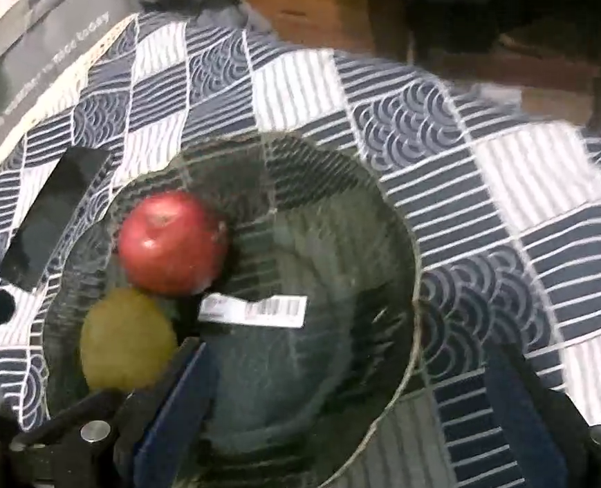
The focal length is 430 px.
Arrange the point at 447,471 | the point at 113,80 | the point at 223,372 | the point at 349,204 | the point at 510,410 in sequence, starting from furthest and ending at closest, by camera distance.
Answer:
the point at 113,80 > the point at 349,204 > the point at 223,372 > the point at 447,471 > the point at 510,410

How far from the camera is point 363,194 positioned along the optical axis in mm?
279

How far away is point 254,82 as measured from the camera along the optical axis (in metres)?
0.35

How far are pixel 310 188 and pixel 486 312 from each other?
149 millimetres

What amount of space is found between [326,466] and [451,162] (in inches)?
7.92

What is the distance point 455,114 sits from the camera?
0.895 ft

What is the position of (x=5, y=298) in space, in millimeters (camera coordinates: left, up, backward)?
(156, -29, -183)

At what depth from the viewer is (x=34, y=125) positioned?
43.1 centimetres

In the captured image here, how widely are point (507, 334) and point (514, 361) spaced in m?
0.12

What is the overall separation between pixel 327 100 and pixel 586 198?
0.20m

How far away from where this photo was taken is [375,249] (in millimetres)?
260

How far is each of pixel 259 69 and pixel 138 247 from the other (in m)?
0.20

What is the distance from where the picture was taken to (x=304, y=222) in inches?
11.47

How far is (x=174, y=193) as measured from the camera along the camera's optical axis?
0.27 metres

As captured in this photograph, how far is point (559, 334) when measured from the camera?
0.615ft

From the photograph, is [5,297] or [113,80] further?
[113,80]

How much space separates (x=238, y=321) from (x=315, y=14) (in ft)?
2.34

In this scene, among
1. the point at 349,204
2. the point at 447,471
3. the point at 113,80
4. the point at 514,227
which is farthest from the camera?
the point at 113,80

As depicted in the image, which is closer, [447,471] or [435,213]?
[447,471]

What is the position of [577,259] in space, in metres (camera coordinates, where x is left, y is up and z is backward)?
(-0.157, -0.010, -0.205)

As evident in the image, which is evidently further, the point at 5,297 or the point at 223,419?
the point at 223,419

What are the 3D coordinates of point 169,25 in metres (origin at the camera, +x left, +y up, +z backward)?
(0.159, 0.252, -0.437)

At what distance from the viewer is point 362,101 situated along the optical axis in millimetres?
313
